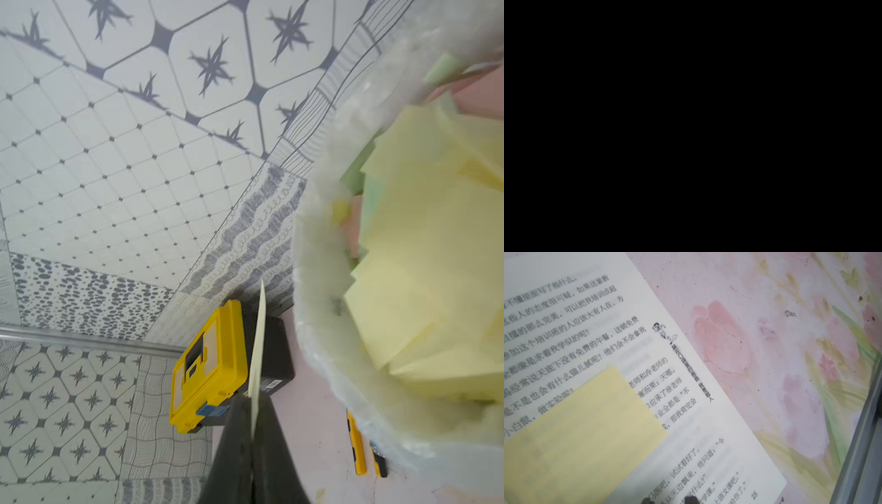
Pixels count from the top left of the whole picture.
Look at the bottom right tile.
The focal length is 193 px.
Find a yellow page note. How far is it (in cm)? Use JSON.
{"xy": [574, 446], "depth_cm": 10.4}
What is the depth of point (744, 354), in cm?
16.4
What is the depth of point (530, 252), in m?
0.118
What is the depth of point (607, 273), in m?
0.133
